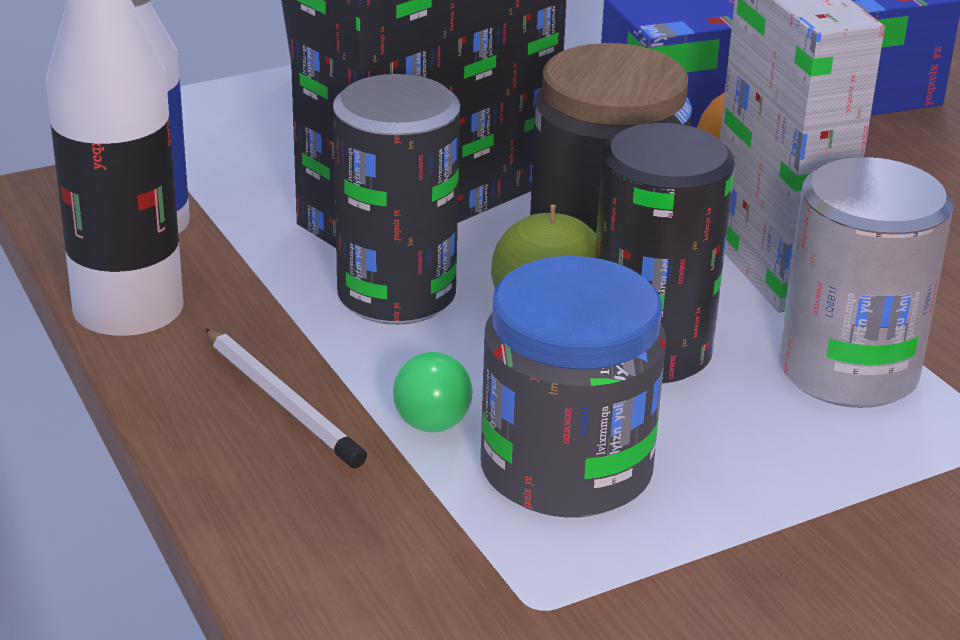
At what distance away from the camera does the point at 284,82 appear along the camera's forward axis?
121.9cm

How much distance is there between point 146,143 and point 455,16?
0.638 ft

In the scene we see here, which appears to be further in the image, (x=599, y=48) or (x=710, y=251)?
(x=599, y=48)

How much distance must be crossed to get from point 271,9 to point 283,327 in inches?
97.55

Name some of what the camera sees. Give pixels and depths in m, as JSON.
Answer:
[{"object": "ball", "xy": [432, 392], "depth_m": 0.859}]

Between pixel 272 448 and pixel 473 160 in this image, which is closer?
pixel 272 448

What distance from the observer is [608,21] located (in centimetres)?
116.1

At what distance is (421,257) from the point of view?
94.2cm

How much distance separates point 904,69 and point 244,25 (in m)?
2.250

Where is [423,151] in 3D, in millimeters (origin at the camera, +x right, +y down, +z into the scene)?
(-29, -86, 908)

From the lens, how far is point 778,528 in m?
0.828

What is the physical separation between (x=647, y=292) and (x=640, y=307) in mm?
14

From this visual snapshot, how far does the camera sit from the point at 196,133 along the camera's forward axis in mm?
1151

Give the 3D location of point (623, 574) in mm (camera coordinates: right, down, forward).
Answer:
(64, 114, 798)

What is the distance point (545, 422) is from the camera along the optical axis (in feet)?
2.613

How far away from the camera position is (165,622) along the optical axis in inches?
76.09

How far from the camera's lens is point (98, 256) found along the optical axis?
92.5cm
